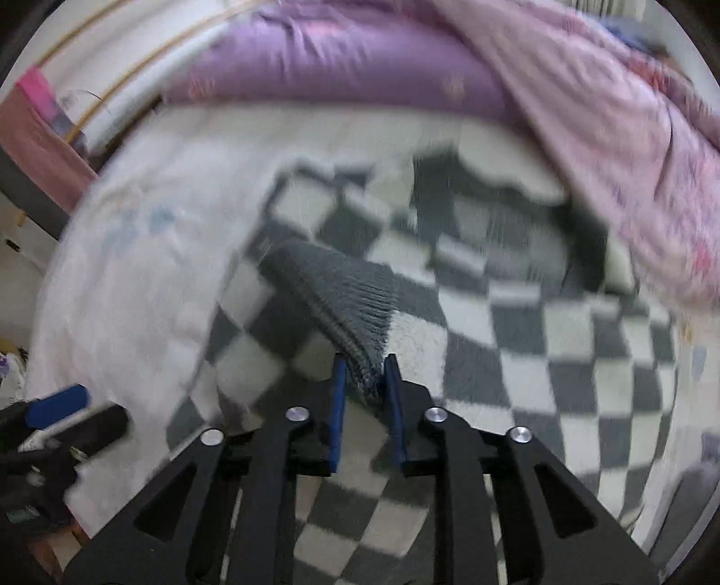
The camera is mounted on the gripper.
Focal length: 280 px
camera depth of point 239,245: 31.3 cm
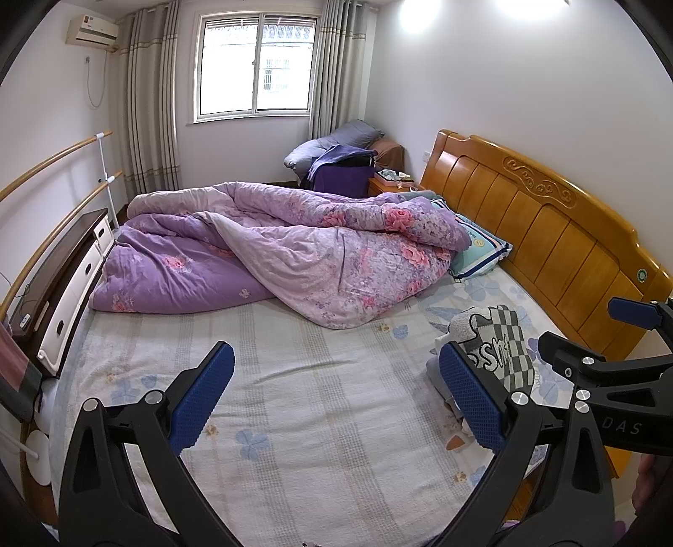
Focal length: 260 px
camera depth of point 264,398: 62.0 cm
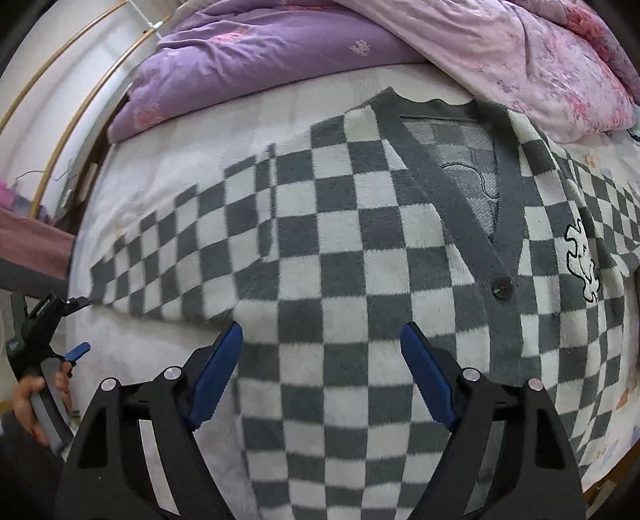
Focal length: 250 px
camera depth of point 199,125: 39.8 cm
